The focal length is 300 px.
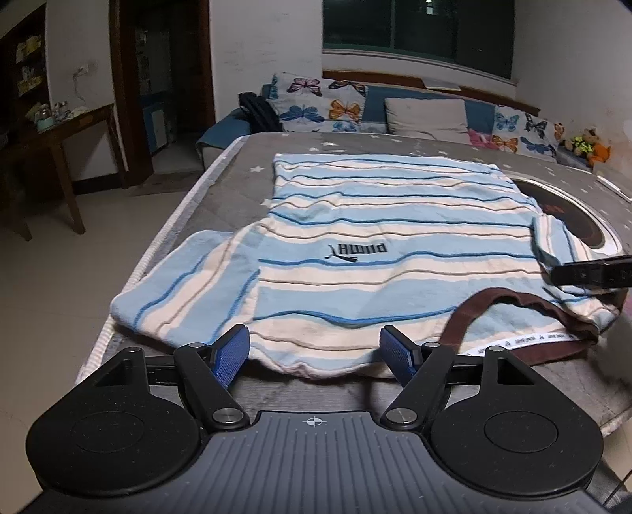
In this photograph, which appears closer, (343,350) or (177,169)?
(343,350)

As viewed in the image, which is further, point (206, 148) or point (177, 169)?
point (177, 169)

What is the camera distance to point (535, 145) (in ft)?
5.376

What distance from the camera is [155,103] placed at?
259.3 cm

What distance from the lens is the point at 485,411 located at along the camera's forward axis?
54 mm

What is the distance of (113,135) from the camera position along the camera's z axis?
1.858 m

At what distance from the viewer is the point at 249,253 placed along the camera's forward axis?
0.254 metres

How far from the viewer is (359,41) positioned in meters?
2.137

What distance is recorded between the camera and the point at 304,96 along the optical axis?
1.620 metres

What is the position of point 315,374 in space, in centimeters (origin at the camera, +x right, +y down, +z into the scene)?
(0.1, 6.6, 16.5)

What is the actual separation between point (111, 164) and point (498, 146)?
309.9 centimetres

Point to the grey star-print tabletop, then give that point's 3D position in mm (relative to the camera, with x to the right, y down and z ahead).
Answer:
(237, 190), at (-104, -98, 391)

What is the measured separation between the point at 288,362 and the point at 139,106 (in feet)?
8.956

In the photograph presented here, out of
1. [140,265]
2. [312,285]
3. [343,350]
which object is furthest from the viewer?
[140,265]

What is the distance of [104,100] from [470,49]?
3396 mm

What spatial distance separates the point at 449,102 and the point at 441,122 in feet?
0.626

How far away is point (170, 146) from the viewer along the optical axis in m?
3.006

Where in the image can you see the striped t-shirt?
(356, 245)

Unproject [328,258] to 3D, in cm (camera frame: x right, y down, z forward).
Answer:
(1.2, -0.2, 25.3)
